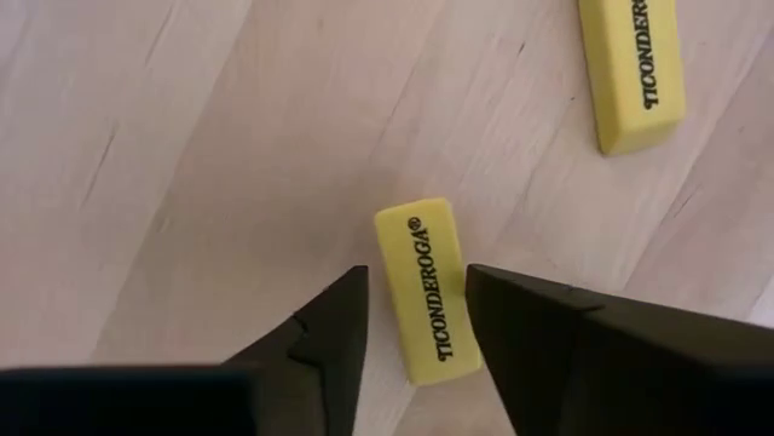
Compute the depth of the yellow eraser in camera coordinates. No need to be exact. about 4 inches
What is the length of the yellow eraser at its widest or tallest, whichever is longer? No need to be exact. about 2 inches
